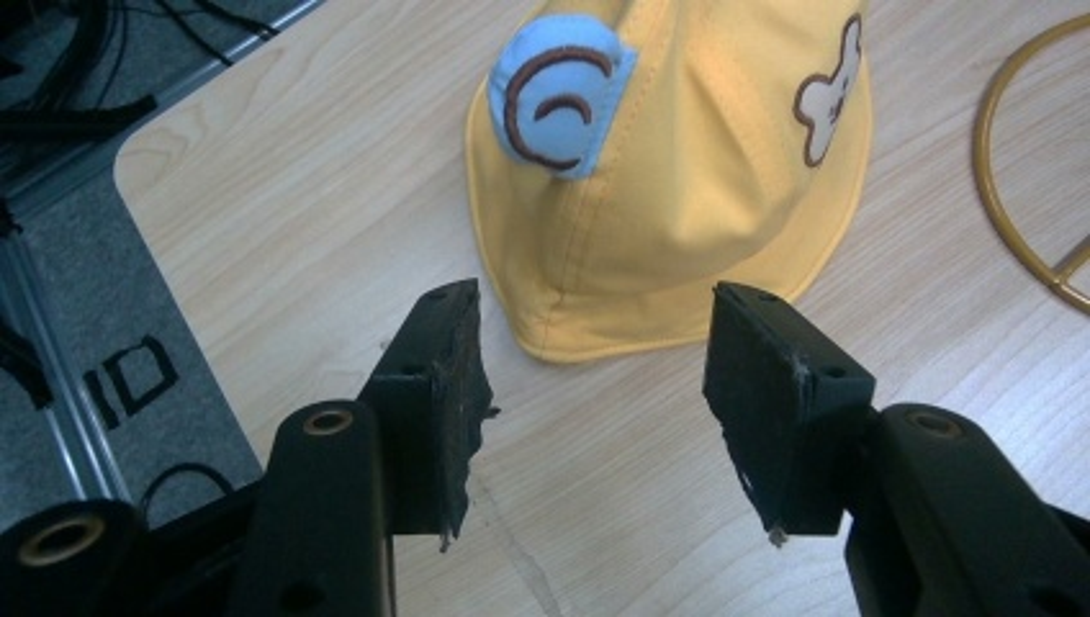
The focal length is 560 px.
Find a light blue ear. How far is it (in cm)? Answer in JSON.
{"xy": [561, 70], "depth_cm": 14.7}
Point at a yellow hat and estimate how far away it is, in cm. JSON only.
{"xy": [667, 129], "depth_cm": 17.0}
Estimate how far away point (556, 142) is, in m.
0.160
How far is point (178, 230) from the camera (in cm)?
29.8
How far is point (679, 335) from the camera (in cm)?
24.7
